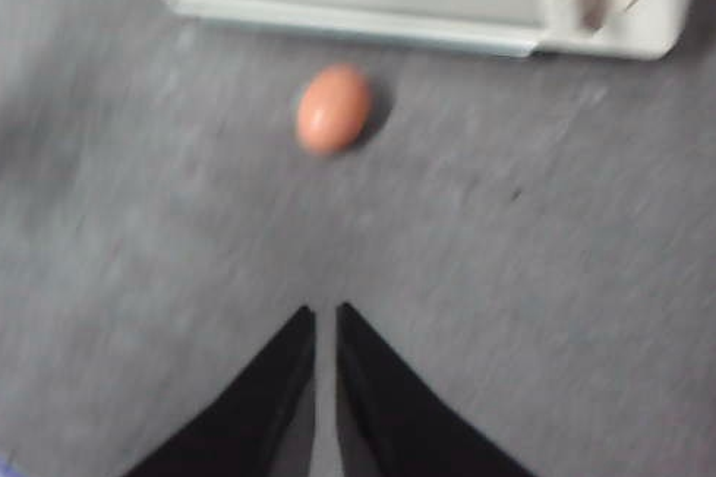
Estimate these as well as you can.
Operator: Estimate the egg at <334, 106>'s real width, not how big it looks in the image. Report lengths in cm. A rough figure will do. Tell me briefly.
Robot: roughly 4 cm
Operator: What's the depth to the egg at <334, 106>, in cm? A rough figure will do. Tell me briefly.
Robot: About 40 cm.
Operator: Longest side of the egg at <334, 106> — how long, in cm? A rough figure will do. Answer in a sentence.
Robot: It's about 6 cm long.
